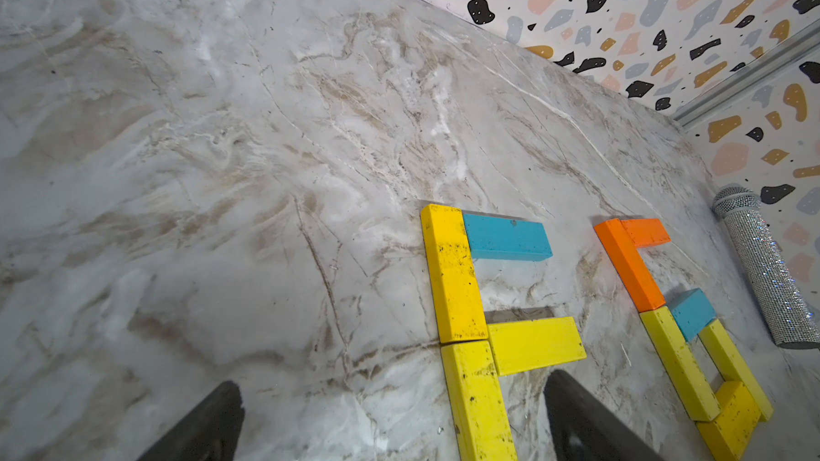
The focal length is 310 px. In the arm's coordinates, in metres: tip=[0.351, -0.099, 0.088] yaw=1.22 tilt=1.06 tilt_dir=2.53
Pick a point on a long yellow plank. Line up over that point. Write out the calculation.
Long yellow plank: at (489, 458)
Spot straight below the gripper: (318, 402)
Offset right in the image ≈ 0.092 m
Offset up in the image ≈ -0.026 m
Image right, in the arm's axes = (cos(yaw), sin(yaw)) = (cos(1.22), sin(1.22)) = (0.344, 0.939)
Image up, in the arm's axes = (-sin(yaw), cos(yaw)) = (-0.939, 0.344)
Move = offset right × image right + offset up × image up = 0.092 × (0.344, 0.939) + (-0.026) × (-0.939, 0.344) = (0.056, 0.077) m
Target = tip + move = (0.351, -0.099) + (0.056, 0.077) = (0.407, -0.022) m
Distance to move = √(0.056² + 0.077²) = 0.095 m
Lined up before moving (within 0.02 m)? 0.095 ≥ 0.02, so no
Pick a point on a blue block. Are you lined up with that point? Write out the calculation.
Blue block: at (501, 238)
Spot straight below the gripper: (318, 402)
Offset right in the image ≈ 0.131 m
Offset up in the image ≈ 0.105 m
Image right, in the arm's axes = (cos(yaw), sin(yaw)) = (cos(1.22), sin(1.22)) = (0.344, 0.939)
Image up, in the arm's axes = (-sin(yaw), cos(yaw)) = (-0.939, 0.344)
Move = offset right × image right + offset up × image up = 0.131 × (0.344, 0.939) + 0.105 × (-0.939, 0.344) = (-0.054, 0.159) m
Target = tip + move = (0.351, -0.099) + (-0.054, 0.159) = (0.297, 0.060) m
Distance to move = √((-0.054)² + 0.159²) = 0.168 m
Lined up (within 0.02 m)? 0.168 ≥ 0.02, so no
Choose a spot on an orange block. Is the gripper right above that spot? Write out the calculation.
Orange block: at (647, 297)
Spot straight below the gripper: (318, 402)
Offset right in the image ≈ 0.310 m
Offset up in the image ≈ 0.084 m
Image right, in the arm's axes = (cos(yaw), sin(yaw)) = (cos(1.22), sin(1.22)) = (0.344, 0.939)
Image up, in the arm's axes = (-sin(yaw), cos(yaw)) = (-0.939, 0.344)
Move = offset right × image right + offset up × image up = 0.310 × (0.344, 0.939) + 0.084 × (-0.939, 0.344) = (0.028, 0.320) m
Target = tip + move = (0.351, -0.099) + (0.028, 0.320) = (0.379, 0.221) m
Distance to move = √(0.028² + 0.320²) = 0.321 m
Lined up (within 0.02 m)? 0.321 ≥ 0.02, so no
